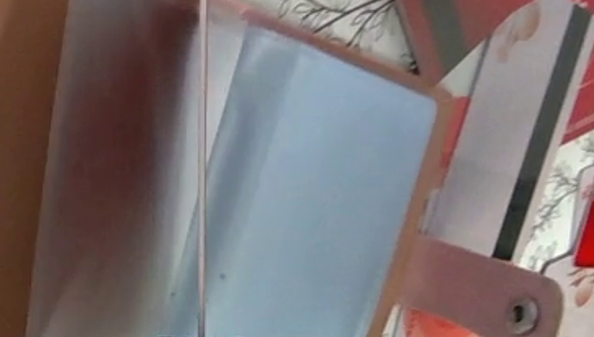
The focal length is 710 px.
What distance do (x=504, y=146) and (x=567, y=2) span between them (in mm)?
49

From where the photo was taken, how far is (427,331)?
0.765ft

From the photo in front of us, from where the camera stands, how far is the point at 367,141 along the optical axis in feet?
0.565

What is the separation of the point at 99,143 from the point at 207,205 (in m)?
0.029

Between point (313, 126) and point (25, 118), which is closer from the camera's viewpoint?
point (25, 118)

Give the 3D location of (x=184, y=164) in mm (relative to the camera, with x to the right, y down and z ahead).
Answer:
(-22, -1, 135)

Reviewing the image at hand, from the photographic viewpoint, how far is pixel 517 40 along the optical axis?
220mm

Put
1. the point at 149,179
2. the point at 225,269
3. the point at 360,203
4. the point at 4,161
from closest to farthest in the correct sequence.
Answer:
the point at 4,161
the point at 149,179
the point at 225,269
the point at 360,203

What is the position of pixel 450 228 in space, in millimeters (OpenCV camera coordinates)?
(45, 18, 225)

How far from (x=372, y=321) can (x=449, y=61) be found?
0.239ft

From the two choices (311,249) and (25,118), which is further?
(311,249)

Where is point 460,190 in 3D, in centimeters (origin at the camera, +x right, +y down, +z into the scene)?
(4.8, 0.6, 22.3)

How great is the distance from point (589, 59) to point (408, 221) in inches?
4.00

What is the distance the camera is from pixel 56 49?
0.111m

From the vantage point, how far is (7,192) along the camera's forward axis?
0.365 ft

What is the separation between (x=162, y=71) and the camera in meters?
0.126

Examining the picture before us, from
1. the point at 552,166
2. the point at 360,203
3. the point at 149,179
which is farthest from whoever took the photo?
the point at 552,166

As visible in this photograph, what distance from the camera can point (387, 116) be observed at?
17.6 centimetres

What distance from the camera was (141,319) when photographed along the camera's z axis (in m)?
0.137

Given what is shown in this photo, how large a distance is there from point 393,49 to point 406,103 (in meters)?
0.017

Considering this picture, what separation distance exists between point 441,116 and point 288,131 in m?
0.058

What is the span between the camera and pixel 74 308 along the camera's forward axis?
126 mm

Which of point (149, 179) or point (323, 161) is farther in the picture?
point (323, 161)
